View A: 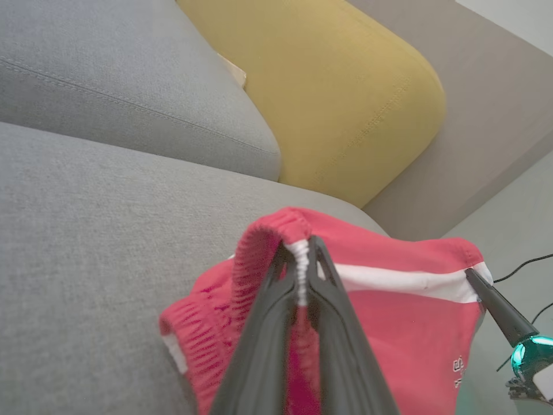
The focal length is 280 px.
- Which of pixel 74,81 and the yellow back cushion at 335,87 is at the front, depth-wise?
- Pixel 74,81.
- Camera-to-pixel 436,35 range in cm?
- Around 79.7 centimeters.
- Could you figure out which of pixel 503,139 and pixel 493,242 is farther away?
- Pixel 493,242.
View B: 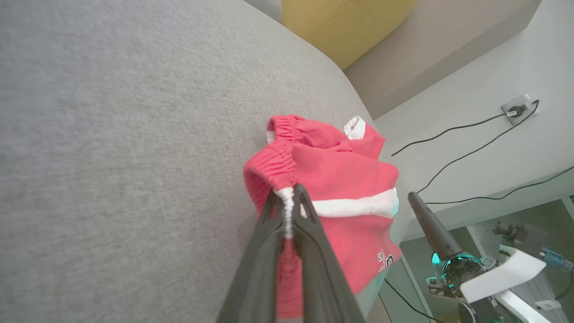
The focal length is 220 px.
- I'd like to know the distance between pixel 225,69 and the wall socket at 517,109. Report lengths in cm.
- Around 107.1 centimeters.
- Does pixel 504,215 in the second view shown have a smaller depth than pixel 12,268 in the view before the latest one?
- No.
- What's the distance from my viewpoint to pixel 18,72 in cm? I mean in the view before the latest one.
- Around 30.3 centimeters.
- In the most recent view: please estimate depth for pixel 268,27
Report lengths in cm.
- Around 33.3 centimeters.
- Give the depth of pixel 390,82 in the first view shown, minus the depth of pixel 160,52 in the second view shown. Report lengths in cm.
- 41.6 centimeters.
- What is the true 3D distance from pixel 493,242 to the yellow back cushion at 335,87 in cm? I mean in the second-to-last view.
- Around 71.9 centimeters.
